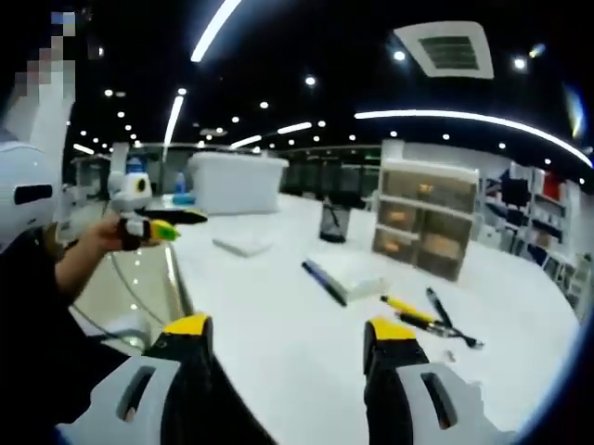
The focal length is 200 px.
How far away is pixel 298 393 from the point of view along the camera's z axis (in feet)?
0.384

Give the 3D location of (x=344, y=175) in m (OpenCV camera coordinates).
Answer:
(1.493, -1.502, 5.245)

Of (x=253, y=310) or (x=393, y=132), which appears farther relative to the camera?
(x=393, y=132)

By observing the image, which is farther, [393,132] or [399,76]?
[393,132]

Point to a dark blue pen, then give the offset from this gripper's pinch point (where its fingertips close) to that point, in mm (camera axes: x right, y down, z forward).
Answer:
[323, 281], offset (39, 28, 175)

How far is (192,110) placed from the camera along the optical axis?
3856mm

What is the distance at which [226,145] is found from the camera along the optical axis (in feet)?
18.049

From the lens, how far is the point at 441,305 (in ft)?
0.707

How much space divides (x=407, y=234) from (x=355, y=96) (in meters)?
3.829

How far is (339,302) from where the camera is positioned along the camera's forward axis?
0.252m

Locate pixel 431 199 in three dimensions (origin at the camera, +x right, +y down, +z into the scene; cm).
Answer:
(27.8, -5.9, 31.8)

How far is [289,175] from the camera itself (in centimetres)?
590.5

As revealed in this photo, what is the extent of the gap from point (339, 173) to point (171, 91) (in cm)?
474.5

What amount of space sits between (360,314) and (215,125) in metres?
6.152

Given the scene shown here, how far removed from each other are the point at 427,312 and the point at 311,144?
19.554ft

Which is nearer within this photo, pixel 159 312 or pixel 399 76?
pixel 159 312

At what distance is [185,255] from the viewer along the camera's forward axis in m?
0.351

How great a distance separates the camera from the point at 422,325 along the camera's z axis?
18.7 centimetres
